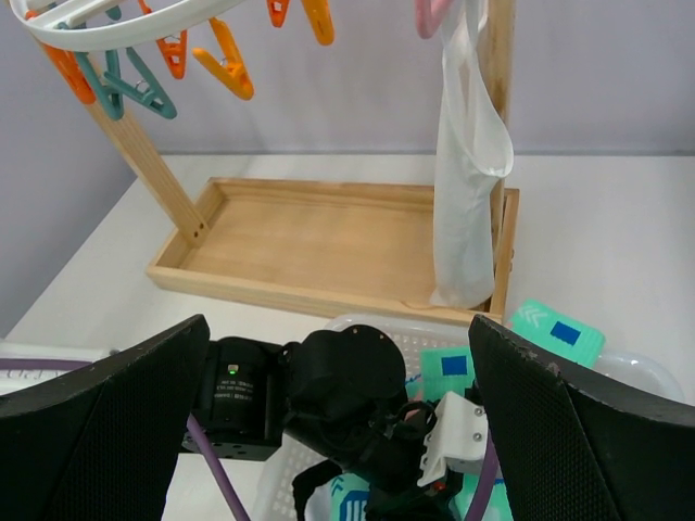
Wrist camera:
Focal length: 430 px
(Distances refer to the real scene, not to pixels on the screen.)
<question>Distance of the spot at pixel 379,274 relative to the spot at pixel 290,123? Roughly is fine.</question>
<answer>Approximately 422 millimetres</answer>
<question>Tell me how far into the scene the spot at pixel 290,123 sits, measured from the camera. Roughly is fine.</question>
<answer>Approximately 883 millimetres</answer>
<question>What distance is the spot at pixel 601,481 from the camera at? Roughly is fine.</question>
<answer>Approximately 74 millimetres</answer>
<question>Of the two, the spot at pixel 494,239 and the spot at pixel 379,274, which is closest to the camera?</question>
<answer>The spot at pixel 494,239</answer>
<question>Report the depth value at the spot at pixel 65,233. Roughly is fine.</question>
<answer>Approximately 924 millimetres</answer>
<question>Which of the two, the spot at pixel 659,474 or the spot at pixel 356,301, is further from the camera?</question>
<answer>The spot at pixel 356,301</answer>
